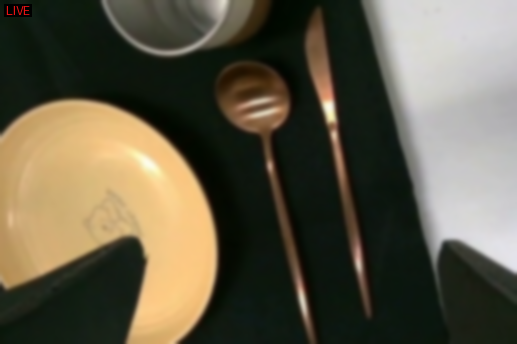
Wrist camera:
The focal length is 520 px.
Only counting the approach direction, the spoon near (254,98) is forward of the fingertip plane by 0.18 meters.
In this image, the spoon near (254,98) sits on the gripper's left.
